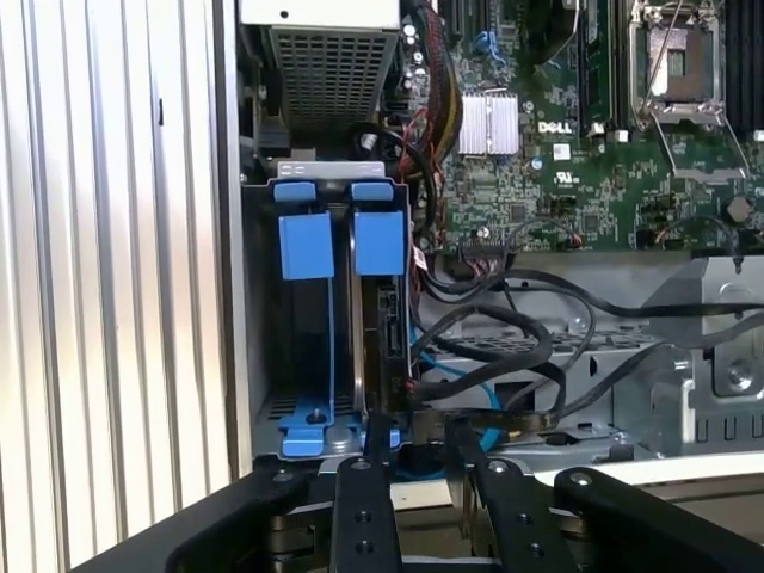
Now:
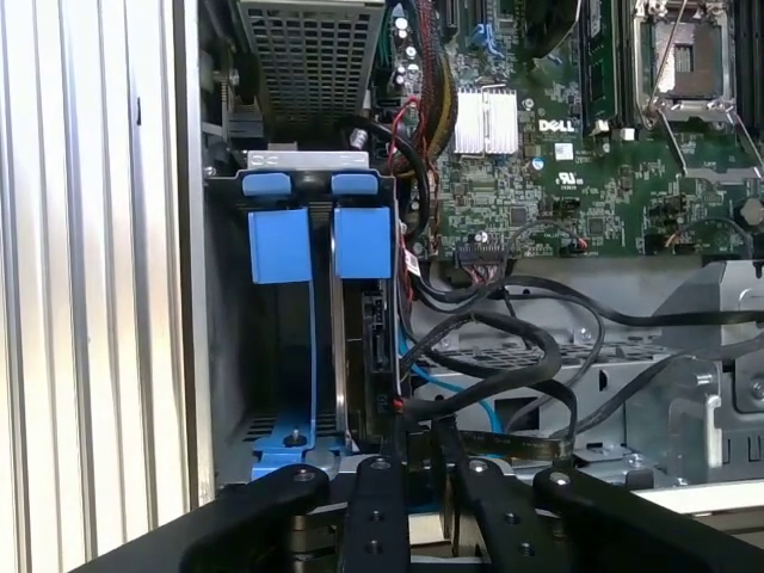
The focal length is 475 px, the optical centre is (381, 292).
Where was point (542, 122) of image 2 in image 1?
[541, 124]
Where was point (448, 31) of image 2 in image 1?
[453, 37]
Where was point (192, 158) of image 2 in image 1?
[232, 169]
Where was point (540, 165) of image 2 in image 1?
[539, 165]
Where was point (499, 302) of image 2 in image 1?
[499, 294]
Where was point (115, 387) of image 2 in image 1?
[142, 371]
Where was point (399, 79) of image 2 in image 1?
[407, 83]
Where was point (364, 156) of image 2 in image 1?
[380, 166]
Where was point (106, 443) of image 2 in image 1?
[134, 423]
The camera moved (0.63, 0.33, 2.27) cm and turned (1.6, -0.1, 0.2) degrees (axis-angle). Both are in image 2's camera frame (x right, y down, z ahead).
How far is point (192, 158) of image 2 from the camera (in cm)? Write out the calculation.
Same point in image 1: (232, 169)
Lens distortion: small
With the camera's turn undone = (232, 169) rotated by (-1.6, 0.1, -0.2) degrees = (234, 184)
Parallax in x = 234 - 192 = 42 px
Pixels from centre = 234 - 381 = -147 px
Depth = (focal length · move right - pixels from centre · move ahead) / parallax = (475 · 0.63 - (-147) · 2.27) / 42 = (299.25 - (-333.69)) / 42 = 632.94 / 42 = 15.1 cm
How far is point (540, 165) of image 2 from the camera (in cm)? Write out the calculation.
Same point in image 1: (539, 165)
Lens distortion: small
With the camera's turn undone = (539, 165) rotated by (-1.6, 0.1, -0.2) degrees = (538, 178)
Parallax in y = 178 - 165 = 13 px
Pixels from centre = 178 - 292 = -114 px
Depth = (focal length · move down - pixels from centre · move ahead) / parallax = (475 · 0.33 - (-114) · 2.27) / 13 = (156.75 - (-258.78)) / 13 = 415.53 / 13 = 32.0 cm
